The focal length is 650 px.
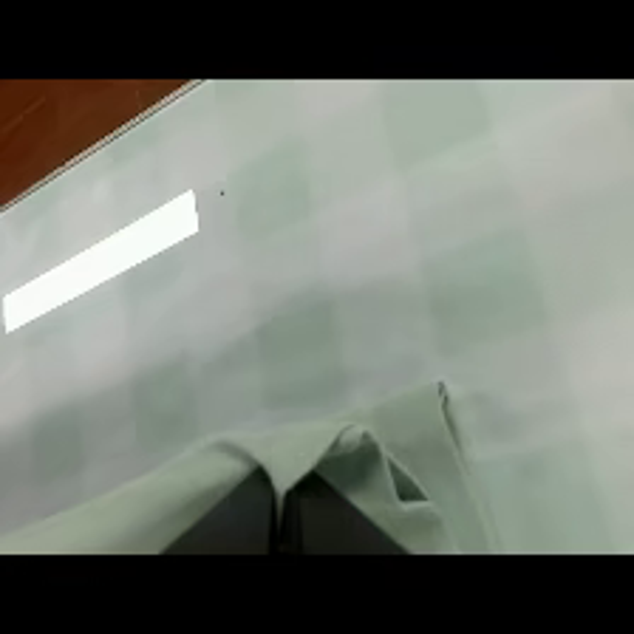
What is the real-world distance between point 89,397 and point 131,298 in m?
0.05

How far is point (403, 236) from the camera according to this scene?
248 millimetres

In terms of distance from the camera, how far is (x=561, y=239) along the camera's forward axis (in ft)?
0.71

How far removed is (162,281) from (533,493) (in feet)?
0.62

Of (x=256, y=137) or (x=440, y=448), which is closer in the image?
(x=440, y=448)

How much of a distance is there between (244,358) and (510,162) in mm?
128

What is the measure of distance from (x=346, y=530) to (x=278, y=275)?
0.15 metres

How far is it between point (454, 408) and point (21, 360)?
245 millimetres

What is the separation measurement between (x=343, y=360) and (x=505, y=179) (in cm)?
8.7

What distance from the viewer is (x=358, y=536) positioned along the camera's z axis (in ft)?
0.46

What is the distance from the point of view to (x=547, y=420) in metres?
0.21

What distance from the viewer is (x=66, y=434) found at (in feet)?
1.09

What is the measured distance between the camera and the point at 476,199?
23.4 cm

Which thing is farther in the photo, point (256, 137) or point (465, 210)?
point (256, 137)

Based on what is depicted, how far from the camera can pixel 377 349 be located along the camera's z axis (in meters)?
0.24

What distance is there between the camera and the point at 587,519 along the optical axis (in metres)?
0.20

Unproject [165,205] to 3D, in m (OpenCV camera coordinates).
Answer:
(-0.054, -0.073, 0.321)

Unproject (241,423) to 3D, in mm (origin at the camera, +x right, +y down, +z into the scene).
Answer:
(-14, 29, 273)

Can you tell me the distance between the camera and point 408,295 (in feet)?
0.80

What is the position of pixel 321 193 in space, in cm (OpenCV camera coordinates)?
(1.9, -6.7, 27.2)
